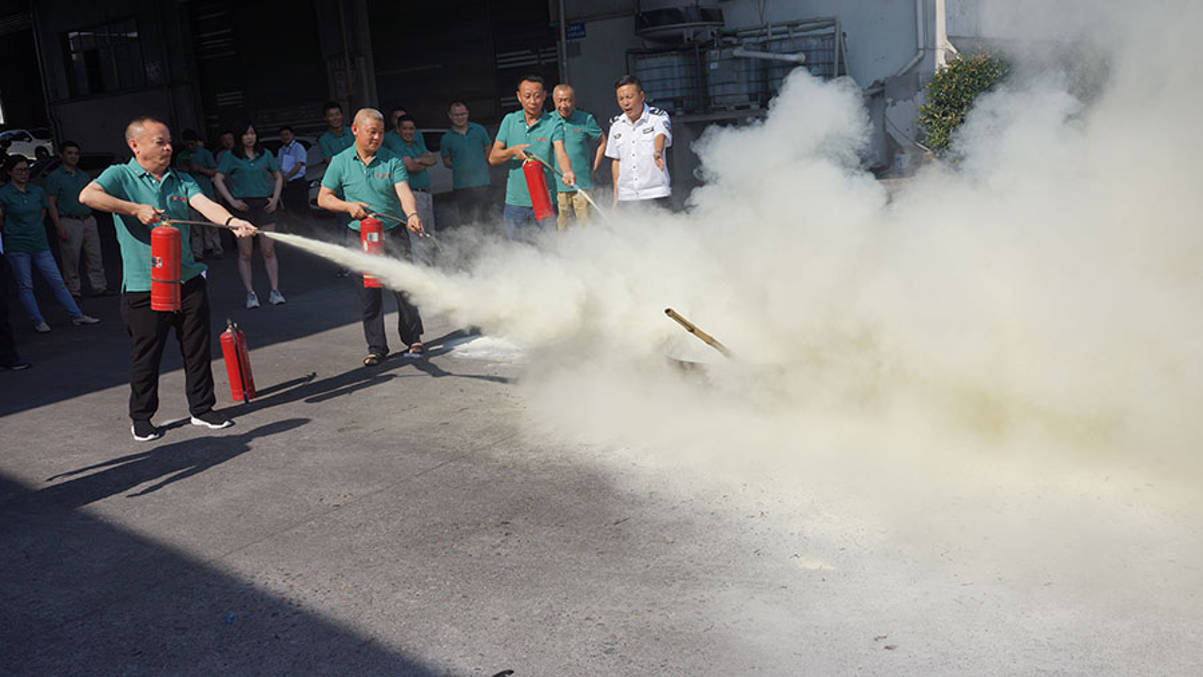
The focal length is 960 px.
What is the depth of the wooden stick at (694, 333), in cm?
516.4
